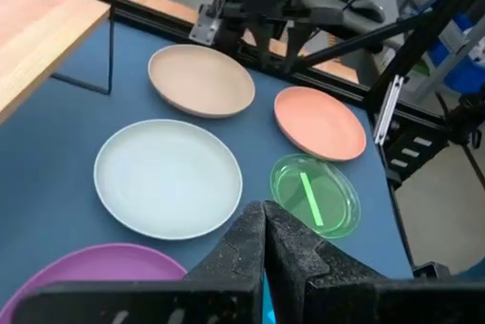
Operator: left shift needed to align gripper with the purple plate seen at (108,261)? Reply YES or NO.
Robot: YES
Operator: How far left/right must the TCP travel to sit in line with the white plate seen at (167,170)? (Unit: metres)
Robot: 0.110 metres to the left
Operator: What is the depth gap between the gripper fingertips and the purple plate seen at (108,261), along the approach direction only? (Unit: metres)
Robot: 0.168 metres
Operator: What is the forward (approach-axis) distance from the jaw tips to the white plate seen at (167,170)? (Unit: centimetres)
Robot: 29.9 centimetres
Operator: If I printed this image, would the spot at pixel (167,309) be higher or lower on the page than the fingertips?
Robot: lower
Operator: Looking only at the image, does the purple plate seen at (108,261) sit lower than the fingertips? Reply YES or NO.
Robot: YES
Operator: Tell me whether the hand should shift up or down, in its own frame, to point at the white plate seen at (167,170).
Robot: down
